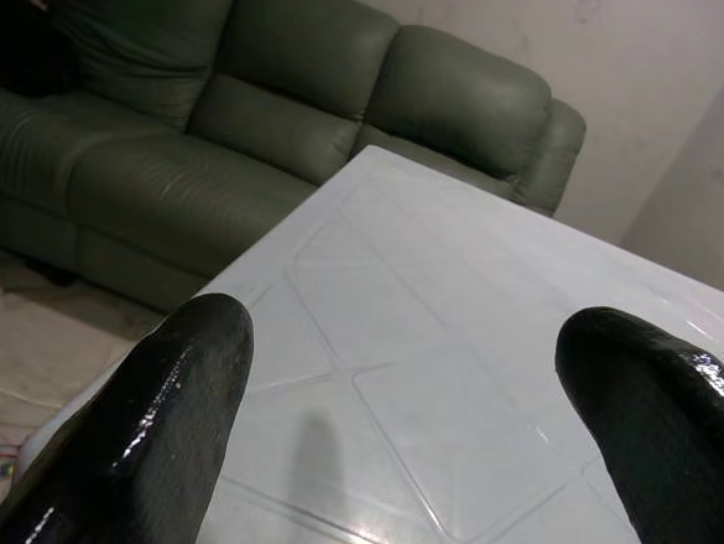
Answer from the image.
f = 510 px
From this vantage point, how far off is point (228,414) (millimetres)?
Its depth is about 91 mm.

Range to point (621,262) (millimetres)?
It's roughly 765 mm from the lens.

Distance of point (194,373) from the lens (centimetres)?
Roughly 7.2 cm from the viewpoint.

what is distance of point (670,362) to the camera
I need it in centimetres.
Close to 7.2 cm.

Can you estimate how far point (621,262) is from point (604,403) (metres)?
About 0.768 m apart.

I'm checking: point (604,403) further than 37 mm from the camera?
yep

